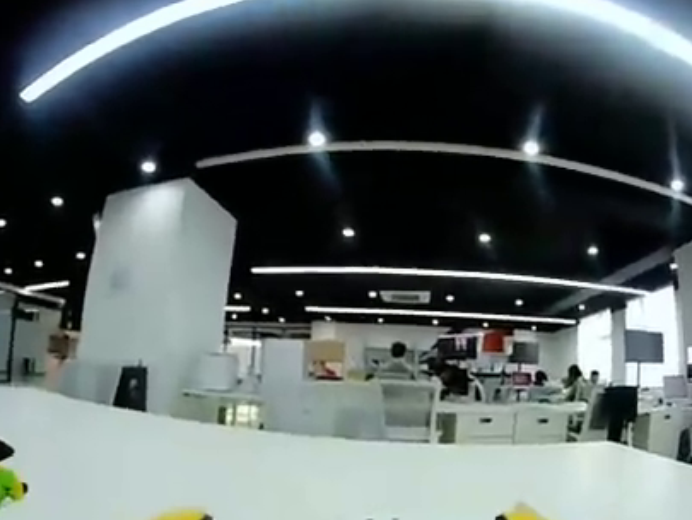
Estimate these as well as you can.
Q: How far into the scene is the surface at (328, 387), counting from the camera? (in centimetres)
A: The surface at (328, 387) sits about 118.4 cm away.
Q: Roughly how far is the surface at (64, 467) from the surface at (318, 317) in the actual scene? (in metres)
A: 4.992 m or so.
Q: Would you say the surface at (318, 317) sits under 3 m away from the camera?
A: no
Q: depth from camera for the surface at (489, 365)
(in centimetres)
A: Estimated at 508.2 cm.
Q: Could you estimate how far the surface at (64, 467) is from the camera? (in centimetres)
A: 37.4 cm or so.
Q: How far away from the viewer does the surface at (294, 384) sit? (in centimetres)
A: It's about 114.8 cm away.
